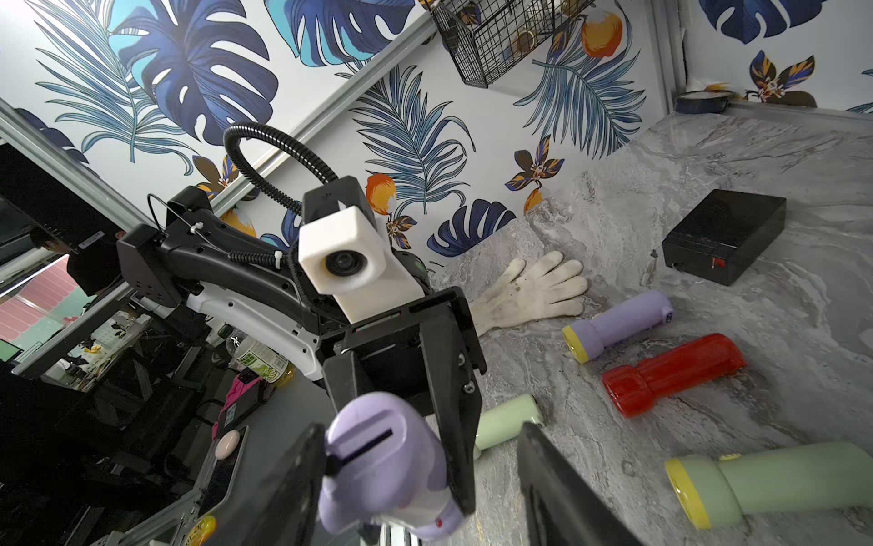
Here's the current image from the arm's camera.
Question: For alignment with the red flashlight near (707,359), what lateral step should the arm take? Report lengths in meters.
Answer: Right by 0.280 m

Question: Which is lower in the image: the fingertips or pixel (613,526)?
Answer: Pixel (613,526)

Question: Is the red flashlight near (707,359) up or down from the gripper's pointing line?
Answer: Down

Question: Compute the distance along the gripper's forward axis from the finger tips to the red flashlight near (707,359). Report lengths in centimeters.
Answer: About 17.2 cm

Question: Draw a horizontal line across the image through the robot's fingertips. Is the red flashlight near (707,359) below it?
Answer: No

